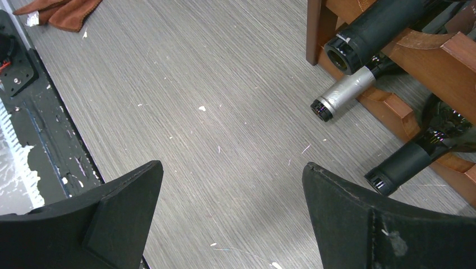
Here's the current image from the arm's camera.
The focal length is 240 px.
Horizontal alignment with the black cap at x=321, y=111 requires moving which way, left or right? Should be right.
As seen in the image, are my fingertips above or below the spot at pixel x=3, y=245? The fingertips appear above the spot at pixel x=3, y=245 in the image.
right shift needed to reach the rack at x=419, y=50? yes
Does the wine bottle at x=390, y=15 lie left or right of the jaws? I'd say right.
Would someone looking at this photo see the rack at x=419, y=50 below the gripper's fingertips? No.
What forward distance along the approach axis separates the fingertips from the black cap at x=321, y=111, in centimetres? The black cap at x=321, y=111 is 10.9cm ahead.
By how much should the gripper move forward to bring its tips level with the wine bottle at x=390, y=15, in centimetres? It's 7.8cm.
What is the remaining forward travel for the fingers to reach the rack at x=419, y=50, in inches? I'd say 2.6in.
